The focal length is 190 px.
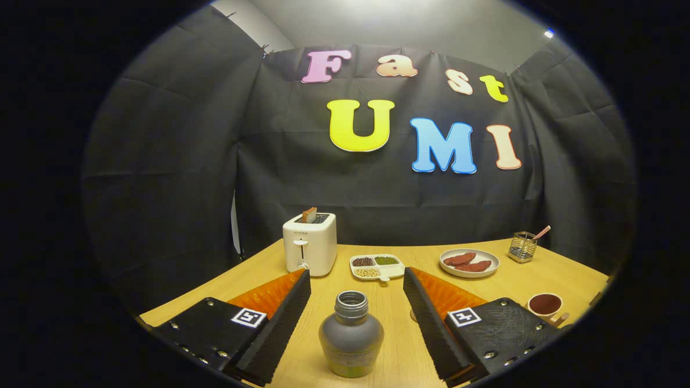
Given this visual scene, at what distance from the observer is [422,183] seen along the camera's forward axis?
738 mm

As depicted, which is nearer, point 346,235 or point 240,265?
point 240,265

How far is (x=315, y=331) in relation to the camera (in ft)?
0.745

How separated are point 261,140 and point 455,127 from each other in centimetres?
88.9

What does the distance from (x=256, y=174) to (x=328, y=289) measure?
0.647 m

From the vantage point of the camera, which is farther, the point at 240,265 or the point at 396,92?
the point at 396,92

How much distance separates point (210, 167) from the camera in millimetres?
647

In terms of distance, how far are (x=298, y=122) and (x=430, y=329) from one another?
86.9cm

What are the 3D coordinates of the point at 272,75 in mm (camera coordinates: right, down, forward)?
(-399, -718, 772)

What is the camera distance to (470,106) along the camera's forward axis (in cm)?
69.9

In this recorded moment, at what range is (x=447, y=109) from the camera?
713 millimetres

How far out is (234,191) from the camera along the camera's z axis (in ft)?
2.609

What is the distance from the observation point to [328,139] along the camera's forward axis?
2.508 ft

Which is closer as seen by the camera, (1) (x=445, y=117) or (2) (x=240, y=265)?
(2) (x=240, y=265)

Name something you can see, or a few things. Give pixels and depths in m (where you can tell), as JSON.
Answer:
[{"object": "grey bottle", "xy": [351, 336]}, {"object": "wire holder", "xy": [523, 246]}, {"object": "white cup", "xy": [545, 305]}, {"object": "white toaster", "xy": [310, 244], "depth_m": 0.430}, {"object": "coaster", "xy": [413, 316]}, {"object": "wooden table", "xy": [382, 306], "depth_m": 0.304}]

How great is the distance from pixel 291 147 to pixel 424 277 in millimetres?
776

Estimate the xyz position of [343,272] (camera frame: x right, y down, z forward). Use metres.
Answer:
(-0.006, 0.238, 0.469)

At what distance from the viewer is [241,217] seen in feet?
2.675
